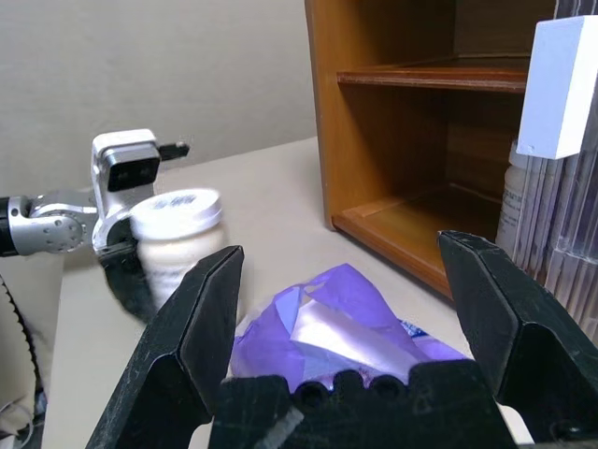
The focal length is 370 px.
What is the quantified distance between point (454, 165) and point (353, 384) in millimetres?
424

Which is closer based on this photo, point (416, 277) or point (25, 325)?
point (416, 277)

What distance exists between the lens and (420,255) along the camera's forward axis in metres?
0.30

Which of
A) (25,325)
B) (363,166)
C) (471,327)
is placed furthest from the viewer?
(25,325)

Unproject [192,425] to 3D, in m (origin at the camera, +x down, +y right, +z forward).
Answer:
(0.041, -0.021, 0.074)

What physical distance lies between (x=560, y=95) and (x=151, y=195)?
28.2cm

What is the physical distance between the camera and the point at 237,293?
0.10 metres

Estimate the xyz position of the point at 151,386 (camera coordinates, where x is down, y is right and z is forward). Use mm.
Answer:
(29, -25, 64)

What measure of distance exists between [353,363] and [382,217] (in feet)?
0.82

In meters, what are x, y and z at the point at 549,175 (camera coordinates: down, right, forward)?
(-0.025, 0.137, 0.196)

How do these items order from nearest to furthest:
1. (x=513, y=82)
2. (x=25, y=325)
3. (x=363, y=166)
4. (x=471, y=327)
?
1. (x=471, y=327)
2. (x=513, y=82)
3. (x=363, y=166)
4. (x=25, y=325)

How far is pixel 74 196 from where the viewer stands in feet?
1.20

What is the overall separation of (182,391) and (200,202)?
192 millimetres

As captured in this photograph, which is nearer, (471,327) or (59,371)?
(471,327)

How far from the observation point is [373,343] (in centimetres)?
15.5

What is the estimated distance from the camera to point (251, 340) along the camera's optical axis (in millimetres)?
173

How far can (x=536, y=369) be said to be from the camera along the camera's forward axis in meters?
0.07

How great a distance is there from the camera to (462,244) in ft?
0.30

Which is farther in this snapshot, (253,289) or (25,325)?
(25,325)

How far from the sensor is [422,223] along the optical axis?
36.5 centimetres

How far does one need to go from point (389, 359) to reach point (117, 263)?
0.722 feet

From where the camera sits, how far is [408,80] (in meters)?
0.29

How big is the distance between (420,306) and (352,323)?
0.404 feet
